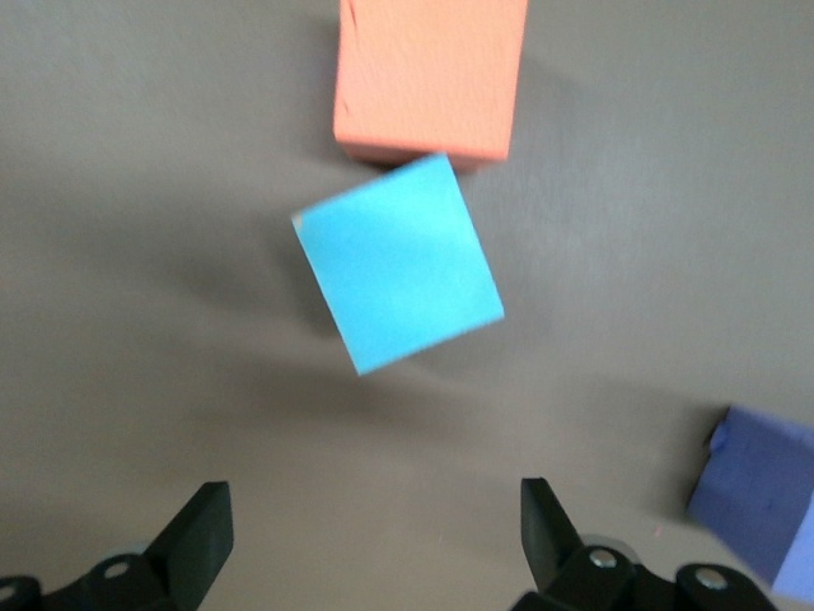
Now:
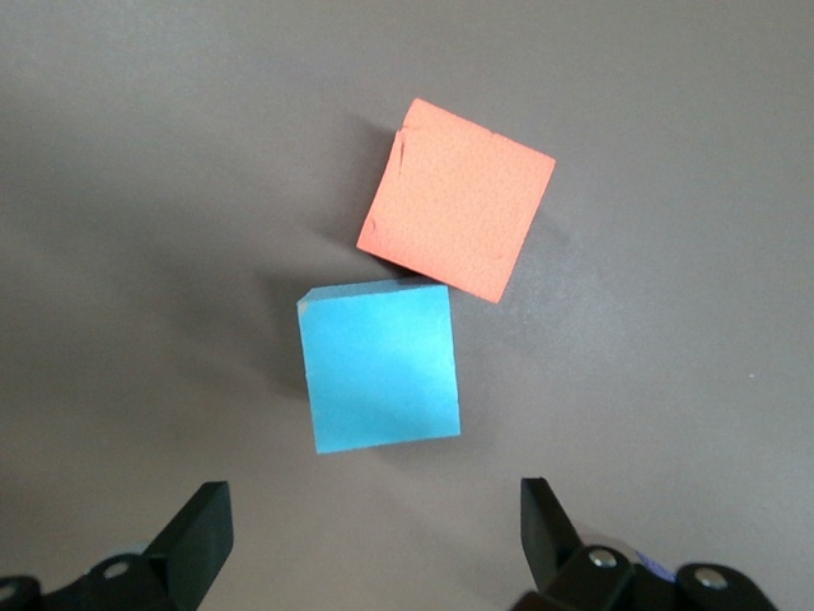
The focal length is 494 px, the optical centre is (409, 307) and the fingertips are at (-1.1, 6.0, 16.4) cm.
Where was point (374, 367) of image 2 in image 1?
[390, 264]
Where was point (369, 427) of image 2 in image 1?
[404, 330]
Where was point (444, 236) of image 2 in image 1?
[426, 97]
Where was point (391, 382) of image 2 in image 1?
[413, 277]
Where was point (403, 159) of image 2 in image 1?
[357, 24]
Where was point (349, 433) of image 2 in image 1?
[384, 342]
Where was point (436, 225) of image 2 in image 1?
[415, 88]
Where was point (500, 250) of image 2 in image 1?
[493, 96]
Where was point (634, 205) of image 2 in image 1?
[638, 22]
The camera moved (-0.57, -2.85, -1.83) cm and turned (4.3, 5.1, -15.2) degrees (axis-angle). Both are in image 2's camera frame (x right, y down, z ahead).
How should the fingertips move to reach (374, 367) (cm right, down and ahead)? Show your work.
Match in image 1: (390, 264)
Lens distortion: small
Without the rotation = (390, 264) rotated by (-4.3, -5.1, 15.2) degrees = (353, 291)
Shift in y = 291 − 367 = -76 px
Pixels from centre = 291 − 307 = -16 px
Depth = (focal length × move down − pixels from centre × move ahead) / shift = (494 × (-2.85) − (-16) × (-1.83)) / (-76) = (-1407.9 − 29.28) / (-76) = -1437.18 / (-76) = 18.9 cm
Right of the camera = (x − centre x) × depth / focal length = (374 − 409) × 18.9 / 494 = -1.3 cm
Down from the camera = (y − centre y) × depth / focal length = (367 − 307) × 18.9 / 494 = 2.3 cm
Offset = (right, down, depth) − fingertips = (-1.3, 2.3, 18.9) − (-1.1, 6.0, 16.4) = (-0.2, -3.7, 2.5) cm
Between the fingers? no
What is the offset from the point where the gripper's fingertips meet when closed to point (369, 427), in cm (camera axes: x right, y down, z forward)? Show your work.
Match in image 1: (404, 330)
Lens distortion: small
Without the rotation = (404, 330) rotated by (-4.3, -5.1, 15.2) degrees = (349, 359)
Shift in y = 359 − 427 = -68 px
Pixels from centre = 359 − 307 = 52 px
Depth = (focal length × move down − pixels from centre × move ahead) / shift = (494 × (-2.85) − 52 × (-1.83)) / (-68) = (-1407.9 − (-95.16)) / (-68) = -1312.74 / (-68) = 19.3 cm
Right of the camera = (x − centre x) × depth / focal length = (369 − 409) × 19.3 / 494 = -1.6 cm
Down from the camera = (y − centre y) × depth / focal length = (427 − 307) × 19.3 / 494 = 4.7 cm
Offset = (right, down, depth) − fingertips = (-1.6, 4.7, 19.3) − (-1.1, 6.0, 16.4) = (-0.5, -1.3, 2.9) cm
Between the fingers? no
